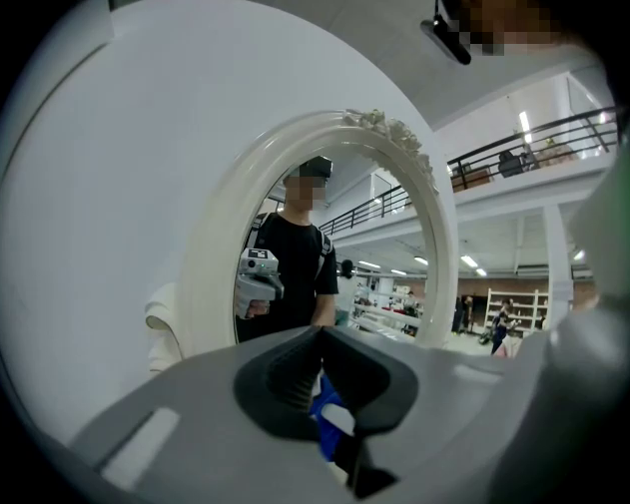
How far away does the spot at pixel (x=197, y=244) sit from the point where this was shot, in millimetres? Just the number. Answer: 120
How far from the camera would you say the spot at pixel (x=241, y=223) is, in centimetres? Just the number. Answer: 13.9
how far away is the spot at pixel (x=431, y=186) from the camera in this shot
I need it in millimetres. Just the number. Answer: 294
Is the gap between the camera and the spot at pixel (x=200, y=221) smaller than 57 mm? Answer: no
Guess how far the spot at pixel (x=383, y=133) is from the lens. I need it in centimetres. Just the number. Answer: 22.9
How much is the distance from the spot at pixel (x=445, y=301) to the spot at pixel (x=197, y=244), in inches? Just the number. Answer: 19.9
